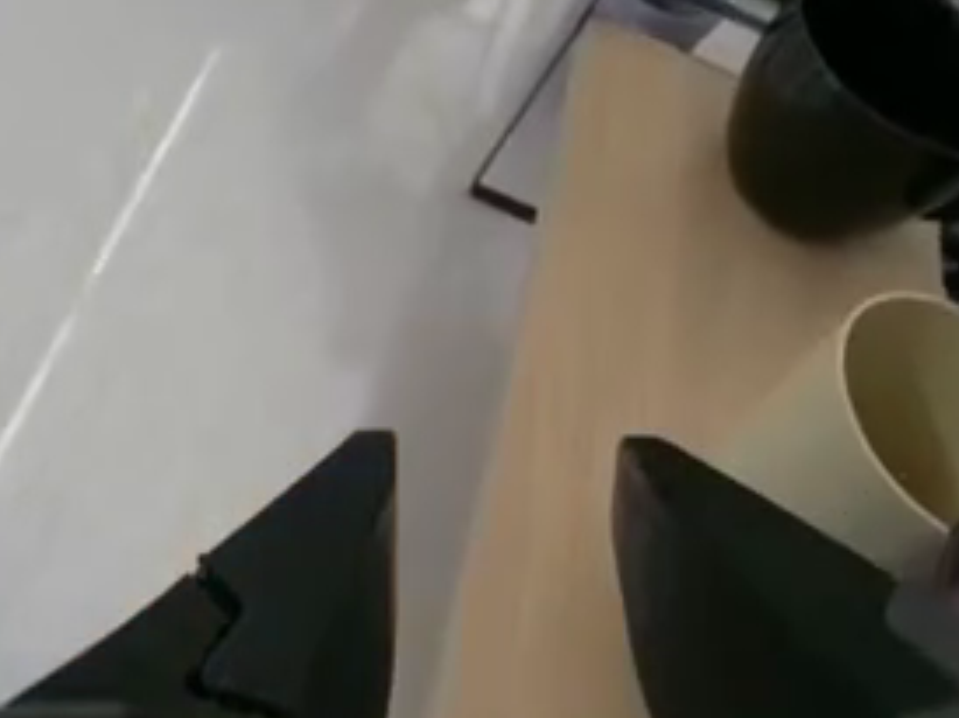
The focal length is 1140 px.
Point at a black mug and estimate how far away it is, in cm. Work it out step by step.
Position in the image: (838, 103)
Edges: (772, 26), (947, 202)
Span in the image = √((947 - 772)² + (202 - 26)²) = 248 px
True span ≈ 9.8 cm
Distance from the camera = focal length · true span / span in the image = 1140 · 9.8 / 248 = 45.0 cm
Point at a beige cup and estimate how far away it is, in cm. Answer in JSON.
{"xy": [908, 429], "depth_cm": 31.9}
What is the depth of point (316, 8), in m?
0.673
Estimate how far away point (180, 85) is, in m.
0.613
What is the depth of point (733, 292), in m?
0.442
